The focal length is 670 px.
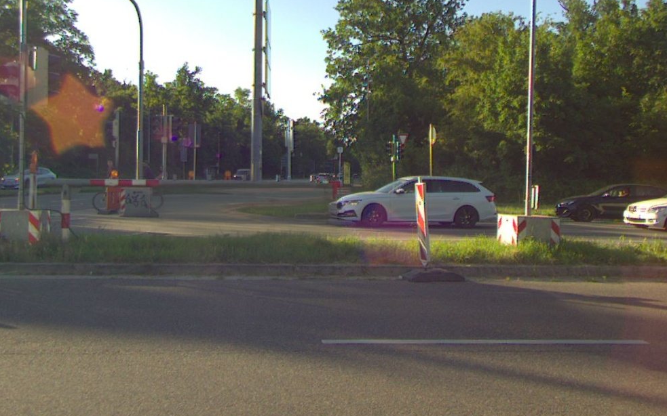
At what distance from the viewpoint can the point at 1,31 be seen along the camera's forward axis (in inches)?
2598

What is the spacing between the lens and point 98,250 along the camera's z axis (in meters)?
9.17

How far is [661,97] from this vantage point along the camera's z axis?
37.8 m

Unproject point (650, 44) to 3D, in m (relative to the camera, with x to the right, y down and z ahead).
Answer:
(20.26, -10.25, 45.38)

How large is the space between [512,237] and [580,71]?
37731 millimetres

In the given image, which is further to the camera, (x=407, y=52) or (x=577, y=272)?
(x=407, y=52)

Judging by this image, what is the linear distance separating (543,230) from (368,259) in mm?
3040

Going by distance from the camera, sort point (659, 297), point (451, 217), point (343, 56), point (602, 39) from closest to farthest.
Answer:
1. point (659, 297)
2. point (451, 217)
3. point (602, 39)
4. point (343, 56)

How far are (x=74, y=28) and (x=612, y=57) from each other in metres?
53.8

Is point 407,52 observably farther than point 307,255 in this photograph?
Yes

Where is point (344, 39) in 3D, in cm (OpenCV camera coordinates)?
(86, -1449, 5951)

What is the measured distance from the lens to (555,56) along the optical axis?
35.9 m

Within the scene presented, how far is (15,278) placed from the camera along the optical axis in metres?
9.09

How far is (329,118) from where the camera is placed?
6075 cm

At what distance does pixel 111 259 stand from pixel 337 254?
10.7ft

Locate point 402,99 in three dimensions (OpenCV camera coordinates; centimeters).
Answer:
(497, -773, 5002)

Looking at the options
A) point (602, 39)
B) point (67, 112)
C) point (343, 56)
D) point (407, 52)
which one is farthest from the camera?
point (67, 112)

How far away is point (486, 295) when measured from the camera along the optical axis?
26.6 feet

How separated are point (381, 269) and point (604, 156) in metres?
32.6

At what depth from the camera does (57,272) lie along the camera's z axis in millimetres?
8659

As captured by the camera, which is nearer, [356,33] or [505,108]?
[505,108]

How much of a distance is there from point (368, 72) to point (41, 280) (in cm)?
5422

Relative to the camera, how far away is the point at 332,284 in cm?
849
